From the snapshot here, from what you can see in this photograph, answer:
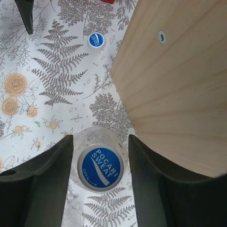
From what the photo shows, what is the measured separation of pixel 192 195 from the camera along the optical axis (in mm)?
49

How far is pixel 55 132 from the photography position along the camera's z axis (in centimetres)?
32.0

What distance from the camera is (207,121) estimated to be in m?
0.125

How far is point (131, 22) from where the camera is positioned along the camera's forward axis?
0.169 metres

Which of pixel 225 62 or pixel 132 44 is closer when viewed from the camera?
pixel 225 62

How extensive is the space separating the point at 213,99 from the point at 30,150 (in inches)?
11.59

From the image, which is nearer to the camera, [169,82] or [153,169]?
[153,169]

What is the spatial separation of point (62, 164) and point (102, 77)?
252mm

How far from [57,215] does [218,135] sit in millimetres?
107

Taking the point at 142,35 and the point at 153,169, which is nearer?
the point at 153,169

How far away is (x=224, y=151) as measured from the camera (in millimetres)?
122

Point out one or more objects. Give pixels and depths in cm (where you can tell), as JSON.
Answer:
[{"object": "blue cap", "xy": [101, 167], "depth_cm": 11.6}, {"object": "plain clear bottle", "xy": [93, 142]}]

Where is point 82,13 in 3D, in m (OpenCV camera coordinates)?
(-0.059, -0.186, 0.342)

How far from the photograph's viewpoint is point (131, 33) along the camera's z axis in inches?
7.11

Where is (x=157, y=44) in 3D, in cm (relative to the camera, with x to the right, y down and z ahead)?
(3.3, -5.3, 14.5)

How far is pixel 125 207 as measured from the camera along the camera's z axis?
0.327 m

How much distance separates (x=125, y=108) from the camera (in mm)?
337

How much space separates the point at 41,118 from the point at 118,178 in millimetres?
242
